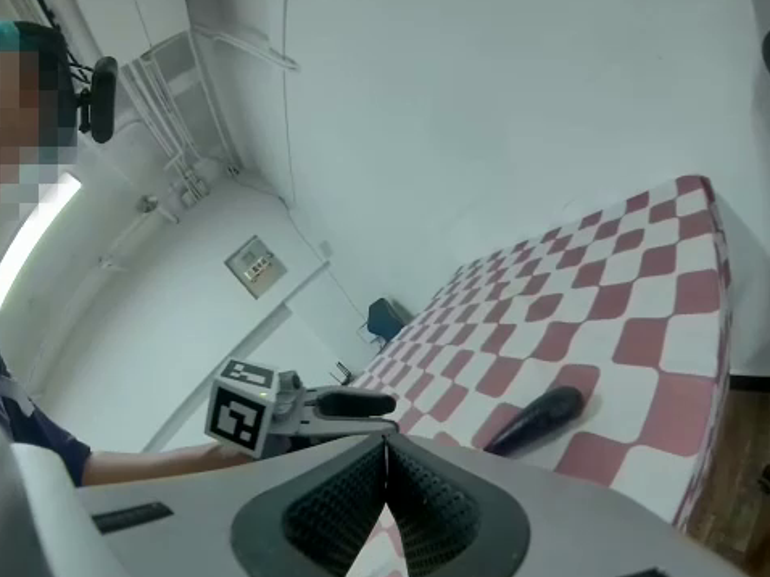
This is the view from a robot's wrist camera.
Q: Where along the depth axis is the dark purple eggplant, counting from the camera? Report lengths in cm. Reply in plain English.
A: From where the picture was taken, the dark purple eggplant is about 23cm away.
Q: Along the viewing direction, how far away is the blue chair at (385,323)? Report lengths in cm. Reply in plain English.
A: The camera sees the blue chair at (385,323) at a depth of 224cm.
